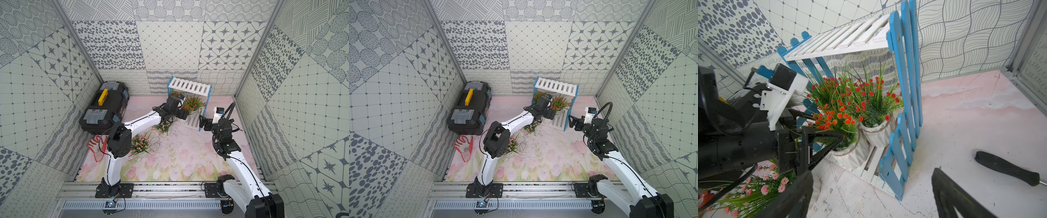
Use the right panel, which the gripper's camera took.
<question>Up-down offset from the TCP line to the rack at (906, 75), per the wrist camera?
1) 4.5 cm down
2) 4.5 cm up</question>
<answer>2) 4.5 cm up</answer>
<question>Does the rack at (906, 75) lie on the left-hand or right-hand side of the gripper?
1) left
2) right</question>
<answer>2) right</answer>
<question>What's the forward offset of the rack at (906, 75) from the fingertips along the tool axis?
1) 6.2 cm
2) 12.5 cm
3) 49.6 cm
4) 24.9 cm</question>
<answer>2) 12.5 cm</answer>
